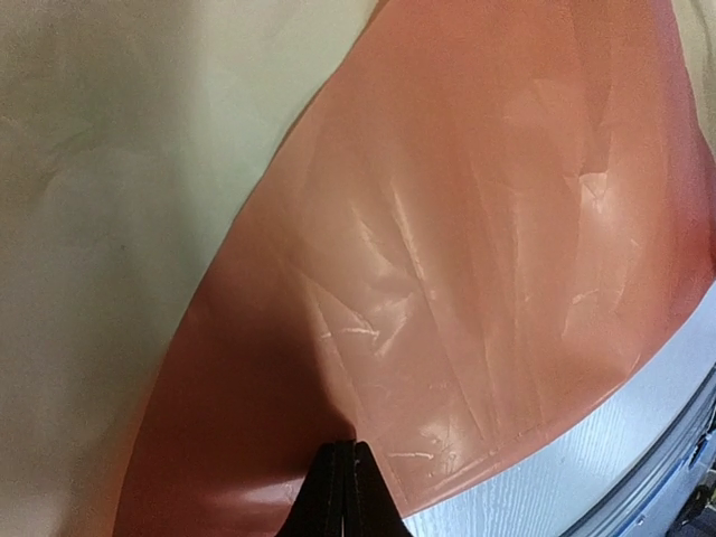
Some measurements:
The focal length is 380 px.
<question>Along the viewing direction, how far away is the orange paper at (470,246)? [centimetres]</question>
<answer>10.0cm or so.</answer>
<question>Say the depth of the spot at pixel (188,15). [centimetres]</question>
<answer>I'd say 6.3cm.</answer>
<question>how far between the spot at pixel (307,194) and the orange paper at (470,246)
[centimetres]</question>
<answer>Just about 4.8cm.</answer>
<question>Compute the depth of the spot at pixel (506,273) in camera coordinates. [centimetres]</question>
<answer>That's 10.7cm.</answer>
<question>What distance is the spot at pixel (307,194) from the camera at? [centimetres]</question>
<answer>Estimated at 7.9cm.</answer>
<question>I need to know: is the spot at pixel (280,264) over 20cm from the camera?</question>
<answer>Nope</answer>
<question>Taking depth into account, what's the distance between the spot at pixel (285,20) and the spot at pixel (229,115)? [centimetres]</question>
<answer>Best guess: 2.5cm.</answer>
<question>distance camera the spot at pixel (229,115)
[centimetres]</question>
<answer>7.1cm.</answer>
